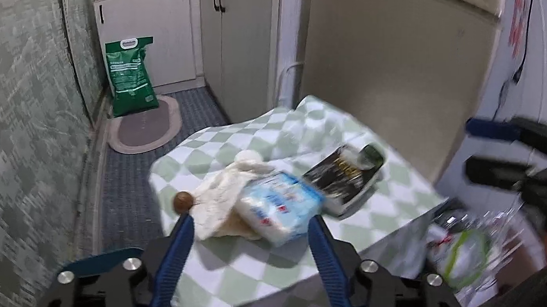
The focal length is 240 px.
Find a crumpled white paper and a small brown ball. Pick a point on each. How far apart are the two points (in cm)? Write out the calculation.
Crumpled white paper: at (225, 189), depth ≈ 20.8 cm
Small brown ball: at (183, 202), depth ≈ 20.5 cm
Gap in the image plane ≈ 4.0 cm
Depth gap = 20.8 − 20.5 = 0.3 cm
Total distance = √(gap in the image plane² + depth gap²) = √(4.0² + 0.3²) = 4.0 cm
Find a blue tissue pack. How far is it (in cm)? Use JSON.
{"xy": [282, 206], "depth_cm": 17.9}
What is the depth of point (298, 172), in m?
0.261
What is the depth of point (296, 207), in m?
0.185
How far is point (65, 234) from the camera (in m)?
0.452
